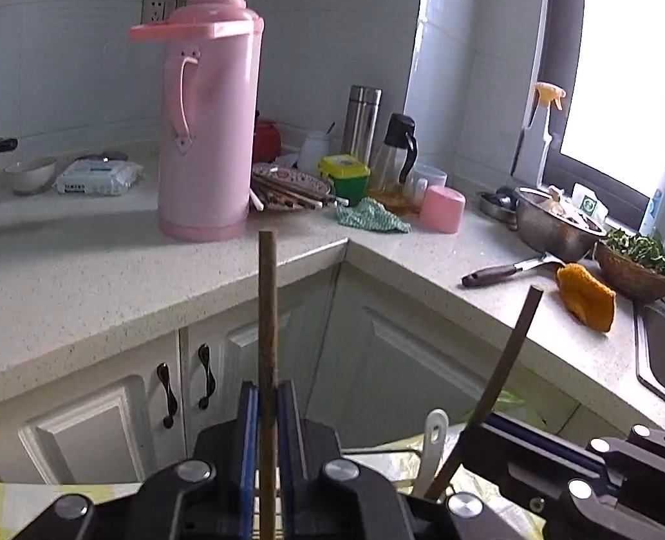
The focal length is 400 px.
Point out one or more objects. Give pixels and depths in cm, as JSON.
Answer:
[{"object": "pink thermos", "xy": [208, 112], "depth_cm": 44.5}, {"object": "knife", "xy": [501, 273], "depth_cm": 58.3}, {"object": "low table before white cabinets", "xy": [115, 427], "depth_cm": 43.6}, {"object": "brown wooden chopstick", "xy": [268, 337], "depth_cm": 11.9}]

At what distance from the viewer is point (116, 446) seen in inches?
17.62

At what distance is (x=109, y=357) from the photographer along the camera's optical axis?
381mm

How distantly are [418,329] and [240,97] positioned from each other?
42.6 centimetres

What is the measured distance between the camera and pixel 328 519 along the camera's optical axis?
0.224 feet

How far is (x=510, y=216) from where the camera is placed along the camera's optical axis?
87.1 centimetres

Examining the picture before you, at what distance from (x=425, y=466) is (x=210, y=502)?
16.5cm

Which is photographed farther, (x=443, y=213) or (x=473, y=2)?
(x=473, y=2)

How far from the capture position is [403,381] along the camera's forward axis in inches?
25.83

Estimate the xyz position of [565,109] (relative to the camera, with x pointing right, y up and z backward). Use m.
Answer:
(0.693, 0.467, -0.942)

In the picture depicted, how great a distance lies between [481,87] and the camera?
948 millimetres

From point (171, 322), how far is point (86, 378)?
0.390ft

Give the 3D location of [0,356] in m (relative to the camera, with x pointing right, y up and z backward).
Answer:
(-0.303, -0.077, -0.266)

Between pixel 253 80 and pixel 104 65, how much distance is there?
0.513m

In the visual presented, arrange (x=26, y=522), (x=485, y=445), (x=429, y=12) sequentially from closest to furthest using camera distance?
(x=485, y=445), (x=26, y=522), (x=429, y=12)

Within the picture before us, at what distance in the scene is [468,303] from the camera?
0.516 meters

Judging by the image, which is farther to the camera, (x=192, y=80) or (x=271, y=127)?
(x=271, y=127)

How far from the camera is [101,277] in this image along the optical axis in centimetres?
40.9
